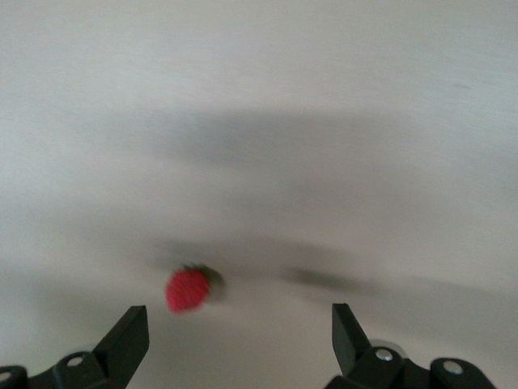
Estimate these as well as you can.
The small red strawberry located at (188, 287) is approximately 3.2 centimetres in width.
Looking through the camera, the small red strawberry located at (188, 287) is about 22.6 centimetres away.
